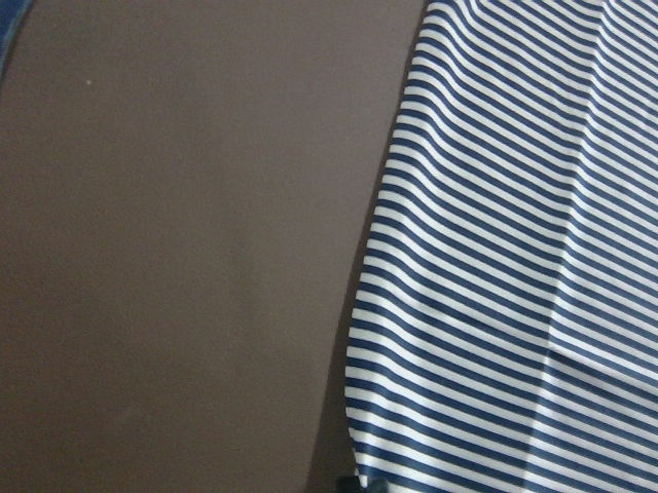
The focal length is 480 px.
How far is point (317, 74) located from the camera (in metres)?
0.180

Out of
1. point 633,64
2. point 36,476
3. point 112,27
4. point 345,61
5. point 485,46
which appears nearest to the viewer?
point 36,476

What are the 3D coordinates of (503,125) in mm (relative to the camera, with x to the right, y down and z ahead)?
(76, -54, 210)

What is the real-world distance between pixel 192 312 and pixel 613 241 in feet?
0.621

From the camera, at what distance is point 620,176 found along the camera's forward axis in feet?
0.748

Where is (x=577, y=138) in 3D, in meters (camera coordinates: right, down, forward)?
(0.116, -0.052, 0.224)

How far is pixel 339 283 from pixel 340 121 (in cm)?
6.1

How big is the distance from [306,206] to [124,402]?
8.7 centimetres

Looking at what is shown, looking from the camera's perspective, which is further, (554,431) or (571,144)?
(571,144)

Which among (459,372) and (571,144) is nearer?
(459,372)

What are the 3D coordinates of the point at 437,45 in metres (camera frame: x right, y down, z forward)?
(0.045, -0.084, 0.197)

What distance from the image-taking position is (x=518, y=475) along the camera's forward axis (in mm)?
188

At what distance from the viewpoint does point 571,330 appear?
8.12 inches

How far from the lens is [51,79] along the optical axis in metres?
0.153

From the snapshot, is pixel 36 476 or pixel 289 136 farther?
pixel 289 136

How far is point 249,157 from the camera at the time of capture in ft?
0.554

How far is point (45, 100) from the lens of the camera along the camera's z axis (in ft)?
0.499

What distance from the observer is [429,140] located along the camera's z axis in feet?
0.625

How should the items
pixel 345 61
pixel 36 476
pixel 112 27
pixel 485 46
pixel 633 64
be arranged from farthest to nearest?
pixel 633 64 > pixel 485 46 > pixel 345 61 > pixel 112 27 > pixel 36 476

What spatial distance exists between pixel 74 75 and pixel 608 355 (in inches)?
9.35

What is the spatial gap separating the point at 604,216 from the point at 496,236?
0.204 feet

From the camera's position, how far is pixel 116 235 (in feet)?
0.503

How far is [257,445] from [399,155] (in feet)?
0.383
